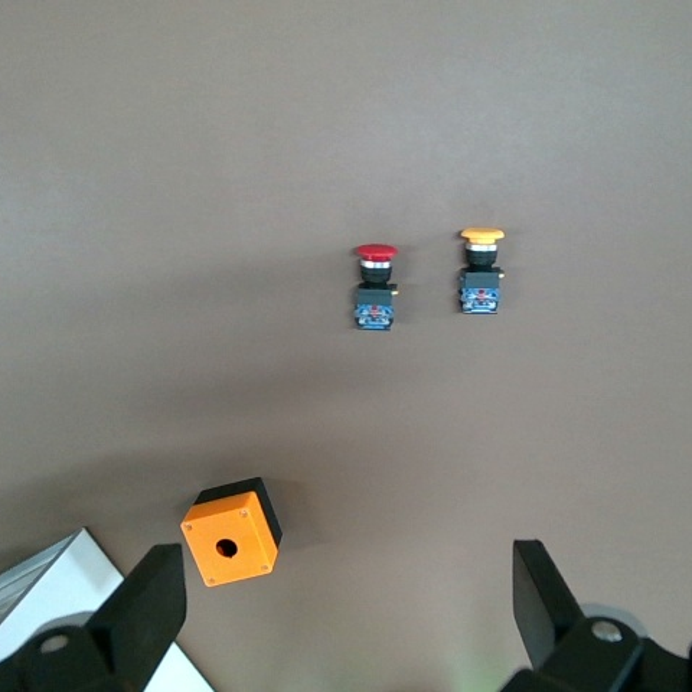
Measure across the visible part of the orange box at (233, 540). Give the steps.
Real span ≈ 9.7 cm
Edges: (220, 486), (243, 578)
Span in pixels = √((243 - 220)² + (578 - 486)²) = 95 px
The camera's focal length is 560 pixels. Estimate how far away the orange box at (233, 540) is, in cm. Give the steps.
Distance = focal length × real span / span in pixels = 560 × 9.7 / 95 = 57.2 cm
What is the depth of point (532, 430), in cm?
58.4
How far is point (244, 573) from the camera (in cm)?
56.3
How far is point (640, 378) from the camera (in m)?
0.568
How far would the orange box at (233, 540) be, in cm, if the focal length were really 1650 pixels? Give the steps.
Distance = focal length × real span / span in pixels = 1650 × 9.7 / 95 = 168.5 cm
